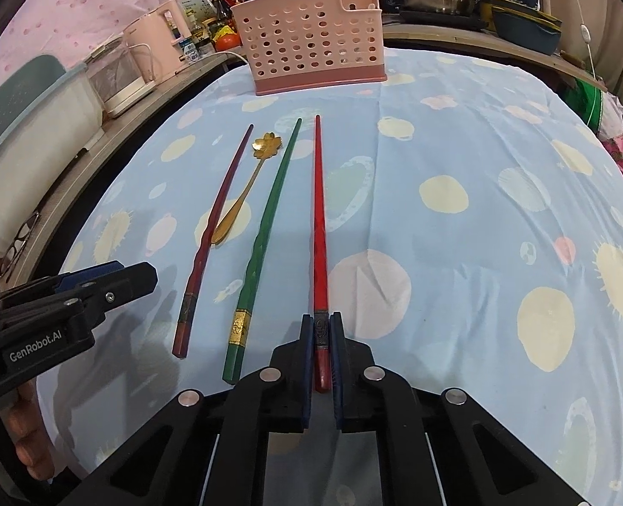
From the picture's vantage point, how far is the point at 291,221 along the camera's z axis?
168mm

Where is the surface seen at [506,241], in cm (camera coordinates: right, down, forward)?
(11.4, -0.7, 12.5)

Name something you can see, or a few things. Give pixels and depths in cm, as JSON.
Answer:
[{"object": "desk", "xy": [470, 248], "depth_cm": 12.9}, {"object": "red chopstick", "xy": [319, 210], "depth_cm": 16.5}]

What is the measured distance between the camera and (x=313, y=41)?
0.249 metres

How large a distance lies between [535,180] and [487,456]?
0.198 m

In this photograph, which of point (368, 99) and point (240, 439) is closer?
point (240, 439)

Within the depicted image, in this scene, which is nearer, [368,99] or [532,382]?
[532,382]

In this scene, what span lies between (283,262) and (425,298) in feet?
0.264

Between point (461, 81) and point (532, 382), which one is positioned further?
point (461, 81)

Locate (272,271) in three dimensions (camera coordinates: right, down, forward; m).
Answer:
(-0.022, 0.010, 0.150)

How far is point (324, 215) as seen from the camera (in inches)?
6.43

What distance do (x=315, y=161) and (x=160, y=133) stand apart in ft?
1.010

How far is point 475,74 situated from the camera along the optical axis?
27.5 cm

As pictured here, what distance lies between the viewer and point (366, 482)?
78mm

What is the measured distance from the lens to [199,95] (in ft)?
1.339

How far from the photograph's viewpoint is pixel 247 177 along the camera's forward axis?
8.19 inches

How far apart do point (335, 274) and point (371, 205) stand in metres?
0.052

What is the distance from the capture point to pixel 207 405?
2.48 inches
